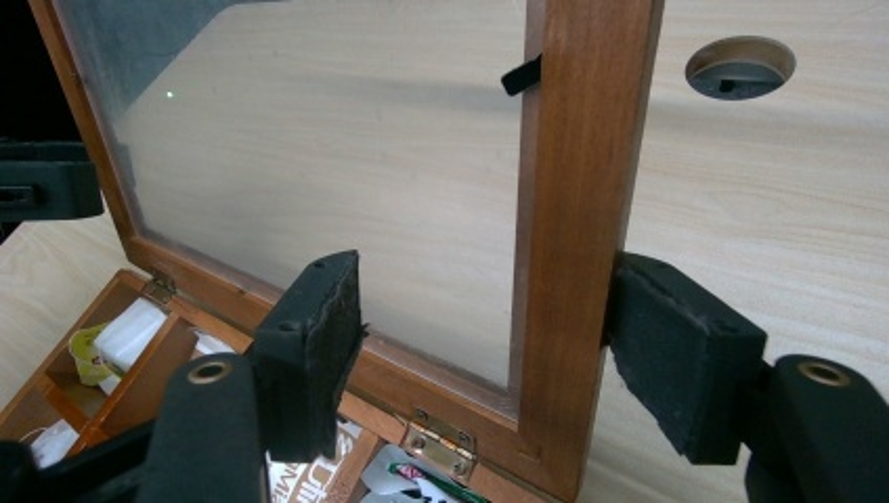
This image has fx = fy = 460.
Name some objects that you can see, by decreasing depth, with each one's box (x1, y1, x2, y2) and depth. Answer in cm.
1. yellow packet: [69, 323, 111, 386]; 24.0 cm
2. white packet: [94, 298, 166, 373]; 22.8 cm
3. white packet: [193, 329, 235, 354]; 21.6 cm
4. white packet: [29, 419, 78, 467]; 21.1 cm

